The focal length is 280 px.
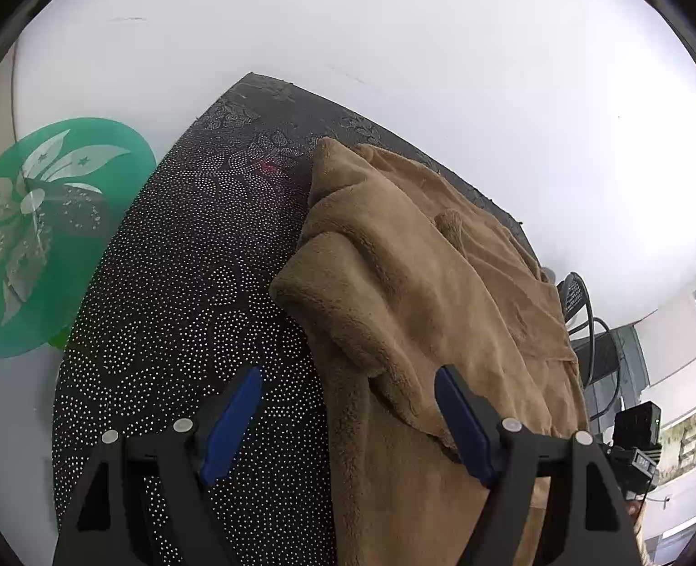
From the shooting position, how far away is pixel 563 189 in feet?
1.74

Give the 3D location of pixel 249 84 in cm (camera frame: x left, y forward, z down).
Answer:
(13.7, 30.3, -27.9)

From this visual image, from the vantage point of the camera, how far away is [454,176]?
0.50m

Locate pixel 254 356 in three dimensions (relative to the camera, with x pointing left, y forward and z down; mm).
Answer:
(50, 142, 39)

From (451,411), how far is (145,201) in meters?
0.21

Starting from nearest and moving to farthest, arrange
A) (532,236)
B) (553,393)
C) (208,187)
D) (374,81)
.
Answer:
(208,187), (553,393), (374,81), (532,236)

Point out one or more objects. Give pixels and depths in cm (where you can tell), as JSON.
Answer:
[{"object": "green round sign", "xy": [49, 229]}, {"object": "black table cover", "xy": [180, 302], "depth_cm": 13.3}]

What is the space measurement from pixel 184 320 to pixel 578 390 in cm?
49.8

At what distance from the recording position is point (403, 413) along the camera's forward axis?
0.448 ft

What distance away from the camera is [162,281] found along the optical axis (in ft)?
0.43

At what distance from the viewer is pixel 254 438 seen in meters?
0.12

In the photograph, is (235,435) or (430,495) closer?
(235,435)

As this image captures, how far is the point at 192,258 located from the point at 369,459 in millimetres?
152

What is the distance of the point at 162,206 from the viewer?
0.15 meters

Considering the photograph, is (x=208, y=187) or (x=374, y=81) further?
(x=374, y=81)

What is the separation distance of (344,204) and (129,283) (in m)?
0.13

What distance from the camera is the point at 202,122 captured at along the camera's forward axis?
21.7 cm

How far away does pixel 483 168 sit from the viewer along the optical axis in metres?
0.52
